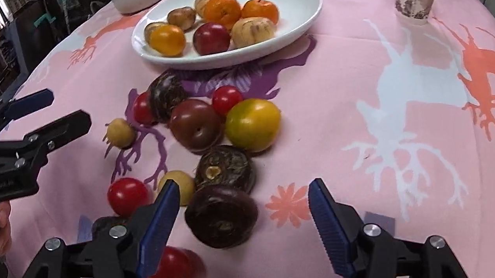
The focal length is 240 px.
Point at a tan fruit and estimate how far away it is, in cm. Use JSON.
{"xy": [253, 29], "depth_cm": 22.1}
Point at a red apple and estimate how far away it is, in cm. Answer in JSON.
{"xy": [212, 38], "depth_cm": 23.1}
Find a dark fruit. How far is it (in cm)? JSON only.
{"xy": [221, 215], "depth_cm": 12.8}
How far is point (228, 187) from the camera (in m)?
0.135
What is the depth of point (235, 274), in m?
0.129
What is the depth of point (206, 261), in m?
0.137
